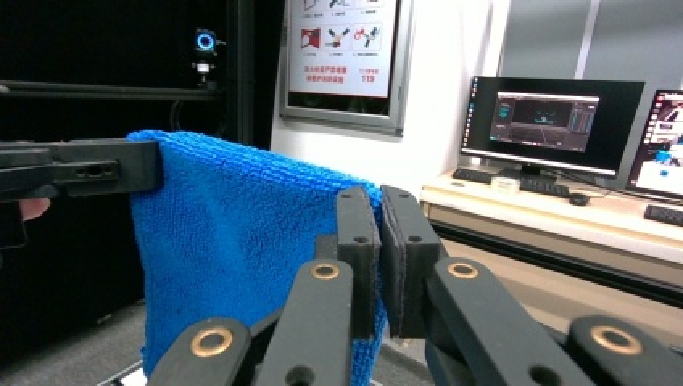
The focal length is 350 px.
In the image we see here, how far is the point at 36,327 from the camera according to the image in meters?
1.295

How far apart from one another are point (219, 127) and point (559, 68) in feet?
4.970

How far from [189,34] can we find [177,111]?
29.5cm

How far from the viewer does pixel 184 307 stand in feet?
0.660

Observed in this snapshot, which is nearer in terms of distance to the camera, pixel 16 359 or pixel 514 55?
pixel 16 359

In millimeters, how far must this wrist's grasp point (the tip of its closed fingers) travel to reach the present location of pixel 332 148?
1438

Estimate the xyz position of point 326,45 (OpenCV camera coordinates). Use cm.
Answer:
(-6.0, -60.7, 144.1)

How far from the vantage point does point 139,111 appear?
4.121 feet

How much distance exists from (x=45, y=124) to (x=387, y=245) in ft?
4.356

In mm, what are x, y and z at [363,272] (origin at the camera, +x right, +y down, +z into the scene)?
(5, 18, 78)

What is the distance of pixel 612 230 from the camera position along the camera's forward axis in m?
1.037

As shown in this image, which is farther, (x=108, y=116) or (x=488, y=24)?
(x=488, y=24)

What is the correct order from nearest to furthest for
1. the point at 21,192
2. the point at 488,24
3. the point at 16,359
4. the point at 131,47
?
the point at 21,192
the point at 131,47
the point at 16,359
the point at 488,24

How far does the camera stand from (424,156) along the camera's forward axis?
131.7cm

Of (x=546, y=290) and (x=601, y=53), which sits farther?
(x=601, y=53)

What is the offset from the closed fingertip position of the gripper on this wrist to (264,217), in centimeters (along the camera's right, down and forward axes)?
(-4.3, 0.5, 4.5)

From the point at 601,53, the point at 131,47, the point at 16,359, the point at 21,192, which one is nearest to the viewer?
the point at 21,192

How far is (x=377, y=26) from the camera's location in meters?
1.298

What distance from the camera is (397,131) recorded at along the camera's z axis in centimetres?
133.7

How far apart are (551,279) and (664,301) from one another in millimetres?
438

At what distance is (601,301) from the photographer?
1.108 meters

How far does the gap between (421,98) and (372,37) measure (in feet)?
0.971

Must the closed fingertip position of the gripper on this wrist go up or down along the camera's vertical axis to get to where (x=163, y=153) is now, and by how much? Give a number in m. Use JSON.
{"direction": "up", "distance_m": 0.027}

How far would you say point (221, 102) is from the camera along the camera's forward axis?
4.822 feet

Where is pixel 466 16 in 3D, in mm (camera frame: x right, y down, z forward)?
(509, -714, 1411)

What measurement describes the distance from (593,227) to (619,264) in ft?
0.409

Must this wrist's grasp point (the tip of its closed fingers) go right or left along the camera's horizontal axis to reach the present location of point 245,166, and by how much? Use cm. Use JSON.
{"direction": "left", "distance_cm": 5.1}
